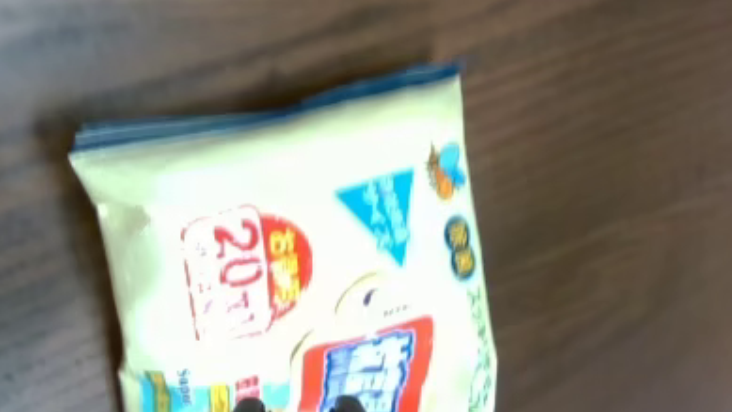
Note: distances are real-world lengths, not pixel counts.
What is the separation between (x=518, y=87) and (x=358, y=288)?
12.8cm

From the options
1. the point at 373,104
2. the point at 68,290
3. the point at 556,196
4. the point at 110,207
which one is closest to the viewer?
the point at 110,207

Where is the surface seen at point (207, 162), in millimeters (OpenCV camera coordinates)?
(-38, -10, 144)

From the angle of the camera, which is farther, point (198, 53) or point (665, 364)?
point (665, 364)

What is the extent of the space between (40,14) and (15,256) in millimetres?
61

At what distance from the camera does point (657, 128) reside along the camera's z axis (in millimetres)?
346

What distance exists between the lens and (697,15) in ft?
1.124

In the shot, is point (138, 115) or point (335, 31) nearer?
point (138, 115)

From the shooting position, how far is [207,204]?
0.471 feet

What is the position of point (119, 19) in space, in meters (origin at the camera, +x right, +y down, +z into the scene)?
(-0.063, -0.048, 0.151)

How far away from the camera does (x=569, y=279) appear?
0.327m

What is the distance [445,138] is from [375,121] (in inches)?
1.15

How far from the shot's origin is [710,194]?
412 mm

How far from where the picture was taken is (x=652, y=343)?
0.415 metres

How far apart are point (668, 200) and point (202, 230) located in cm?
31.6

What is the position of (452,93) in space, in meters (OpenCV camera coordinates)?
(0.027, -0.036, 0.200)

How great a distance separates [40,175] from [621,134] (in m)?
0.276

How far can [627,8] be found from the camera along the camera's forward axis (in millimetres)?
298

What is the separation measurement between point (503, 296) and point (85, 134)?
0.695 ft

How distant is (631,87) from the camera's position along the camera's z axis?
317 millimetres

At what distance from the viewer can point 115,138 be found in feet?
0.448

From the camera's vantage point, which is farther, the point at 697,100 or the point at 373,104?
the point at 697,100

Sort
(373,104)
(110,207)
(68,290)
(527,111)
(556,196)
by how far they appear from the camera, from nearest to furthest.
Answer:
(110,207) → (68,290) → (373,104) → (527,111) → (556,196)
